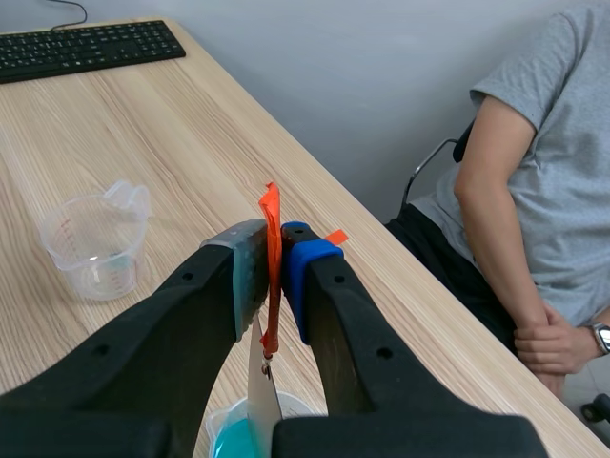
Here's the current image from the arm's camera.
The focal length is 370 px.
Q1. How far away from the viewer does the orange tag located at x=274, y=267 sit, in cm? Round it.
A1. The orange tag located at x=274, y=267 sits about 12 cm away.

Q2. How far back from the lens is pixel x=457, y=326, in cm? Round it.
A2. 49 cm from the camera.

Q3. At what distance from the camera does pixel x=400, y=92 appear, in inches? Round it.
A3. Close to 36 in.

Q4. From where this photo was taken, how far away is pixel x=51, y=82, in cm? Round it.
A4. Roughly 61 cm.

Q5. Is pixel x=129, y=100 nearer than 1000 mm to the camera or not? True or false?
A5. True

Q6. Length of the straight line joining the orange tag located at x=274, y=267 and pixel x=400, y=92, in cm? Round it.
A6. roughly 89 cm

